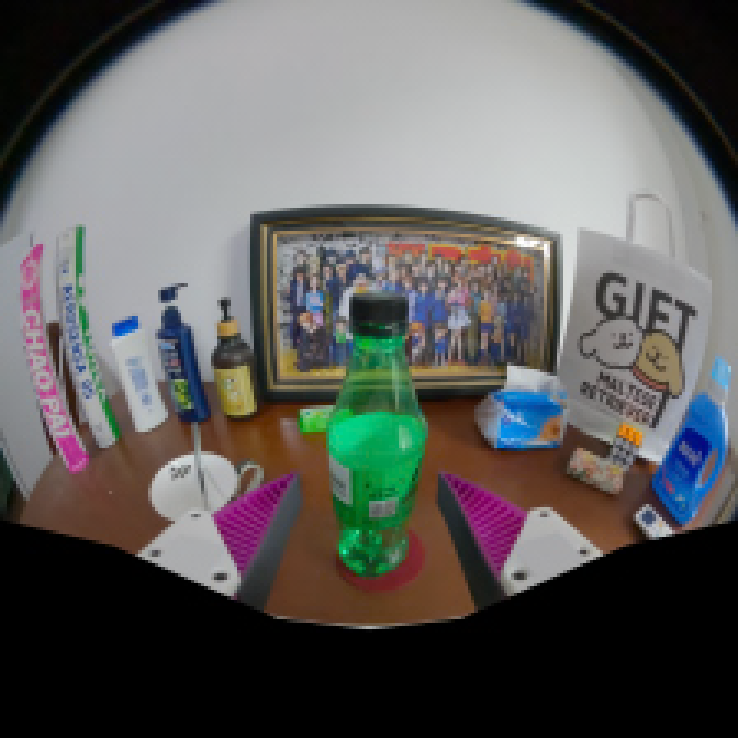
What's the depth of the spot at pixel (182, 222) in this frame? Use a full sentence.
From where the picture was taken, the spot at pixel (182, 222) is about 46.3 cm away.
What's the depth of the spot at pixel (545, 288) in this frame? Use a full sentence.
From where the picture was taken, the spot at pixel (545, 288) is about 50.2 cm away.
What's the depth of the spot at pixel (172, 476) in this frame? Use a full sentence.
From where the picture was taken, the spot at pixel (172, 476) is about 22.6 cm away.
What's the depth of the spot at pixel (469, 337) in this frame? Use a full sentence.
From where the picture was taken, the spot at pixel (469, 337) is about 52.4 cm away.
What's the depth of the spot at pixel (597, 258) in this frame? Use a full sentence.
From where the picture was taken, the spot at pixel (597, 258) is about 33.8 cm away.
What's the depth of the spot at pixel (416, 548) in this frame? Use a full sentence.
From where the picture was taken, the spot at pixel (416, 548) is about 25.4 cm away.
